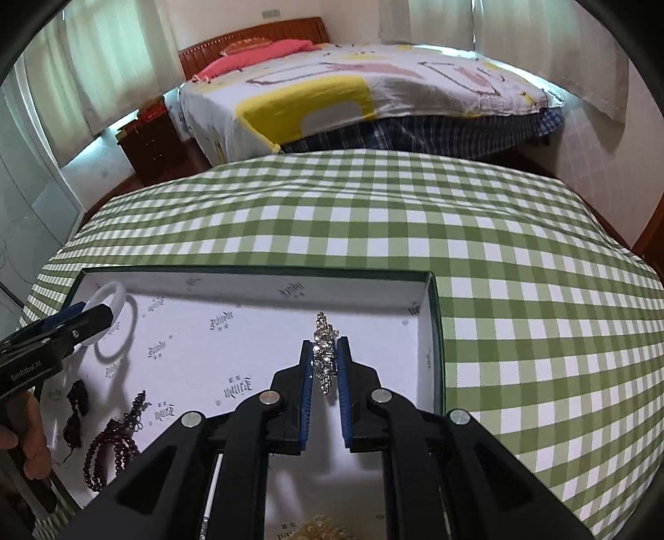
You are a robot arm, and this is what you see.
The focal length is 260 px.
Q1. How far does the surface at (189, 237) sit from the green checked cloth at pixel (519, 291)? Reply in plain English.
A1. It's about 0.280 metres.

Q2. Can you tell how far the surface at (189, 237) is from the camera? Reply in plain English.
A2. It's roughly 0.216 metres from the lens.

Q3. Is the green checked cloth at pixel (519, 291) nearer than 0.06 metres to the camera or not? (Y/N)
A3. N

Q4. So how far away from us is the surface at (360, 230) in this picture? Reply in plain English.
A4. It's roughly 0.179 metres from the lens.

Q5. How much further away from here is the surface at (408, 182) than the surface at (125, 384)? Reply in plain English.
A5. The surface at (408, 182) is farther by 0.107 metres.

